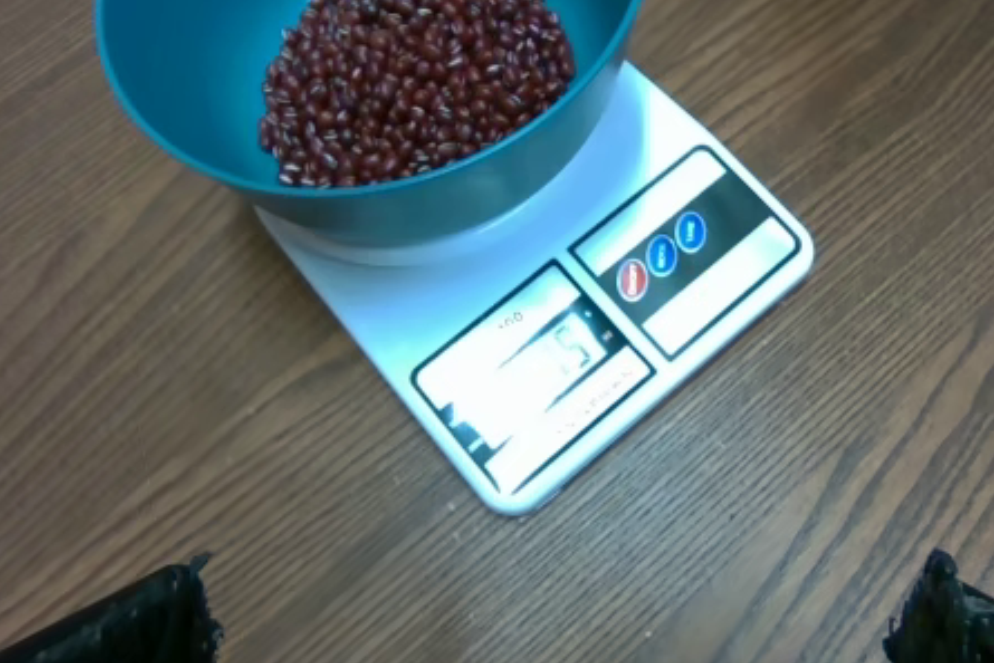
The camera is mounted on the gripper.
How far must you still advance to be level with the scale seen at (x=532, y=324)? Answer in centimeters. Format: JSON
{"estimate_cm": 16.4}
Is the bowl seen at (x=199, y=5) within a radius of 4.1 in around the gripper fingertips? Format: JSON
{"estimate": false}
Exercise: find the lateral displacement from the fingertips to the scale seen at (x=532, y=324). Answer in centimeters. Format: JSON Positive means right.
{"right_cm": -1.2}
